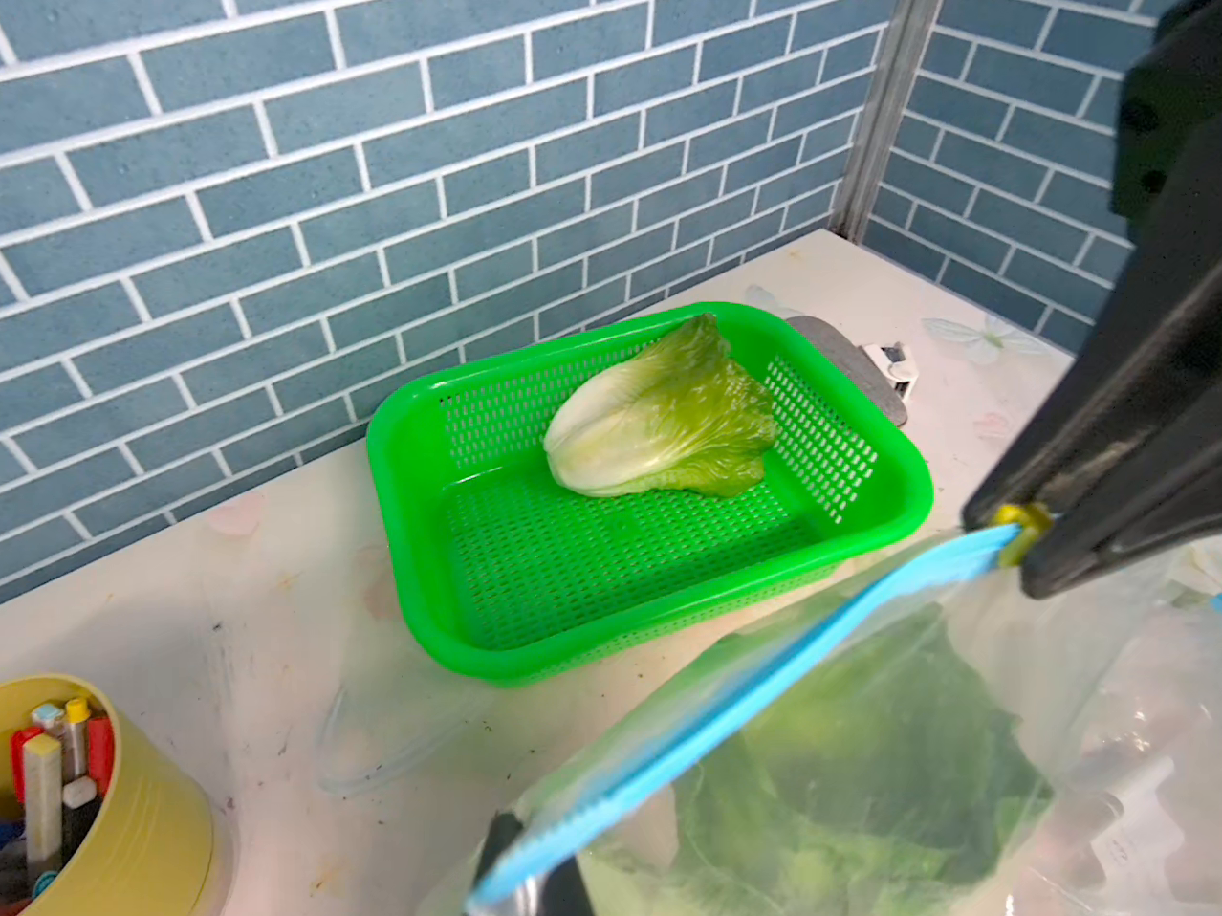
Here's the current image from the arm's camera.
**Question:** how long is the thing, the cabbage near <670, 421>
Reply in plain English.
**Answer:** Tip to tip, the cabbage near <670, 421> measures about 6.5 inches.

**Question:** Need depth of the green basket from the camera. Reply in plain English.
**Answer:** Relative to the camera, the green basket sits at a depth of 20.3 inches.

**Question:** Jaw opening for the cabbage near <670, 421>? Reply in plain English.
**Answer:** Side to side, the width of the cabbage near <670, 421> is about 4.5 inches.

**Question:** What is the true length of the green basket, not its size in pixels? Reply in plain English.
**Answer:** The estimated length of the green basket is 14.4 inches.

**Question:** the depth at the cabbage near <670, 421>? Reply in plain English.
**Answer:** Looking through the camera, the cabbage near <670, 421> is about 19.9 inches away.

